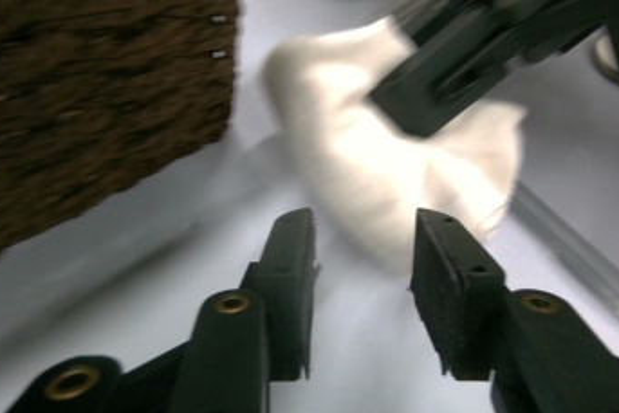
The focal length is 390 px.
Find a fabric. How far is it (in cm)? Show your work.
Location: (381, 174)
Endpoints: (270, 59), (500, 218)
Span in pixels = √((500 − 270)² + (218 − 59)²) = 280 px
Actual span ≈ 8.6 cm
Distance = focal length × actual span ÷ span in pixels = 390 × 8.6 ÷ 280 = 12.0 cm
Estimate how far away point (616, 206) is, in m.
0.182
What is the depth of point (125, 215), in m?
0.124
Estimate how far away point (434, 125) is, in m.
0.120
